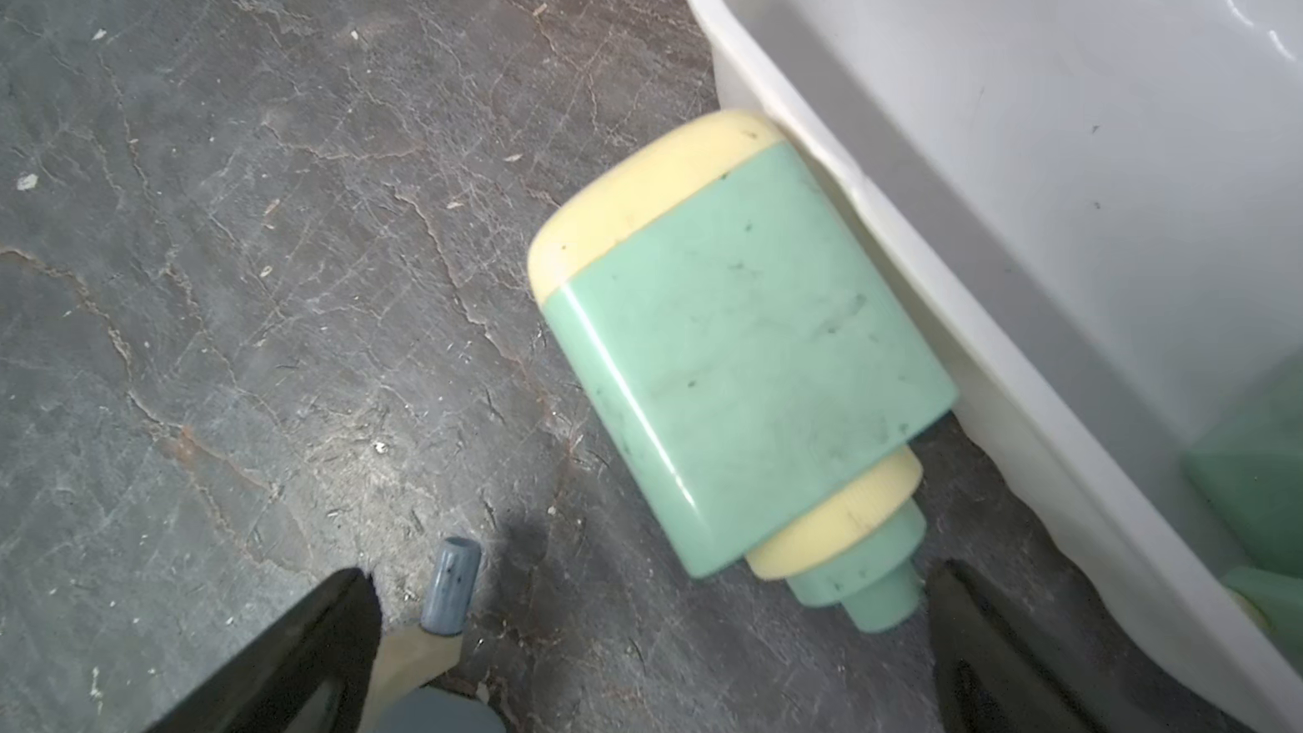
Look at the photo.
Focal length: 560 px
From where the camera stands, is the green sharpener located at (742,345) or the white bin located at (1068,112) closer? the green sharpener
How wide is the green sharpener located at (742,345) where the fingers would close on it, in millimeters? 51 mm
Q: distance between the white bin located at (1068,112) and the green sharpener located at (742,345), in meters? 0.152 m
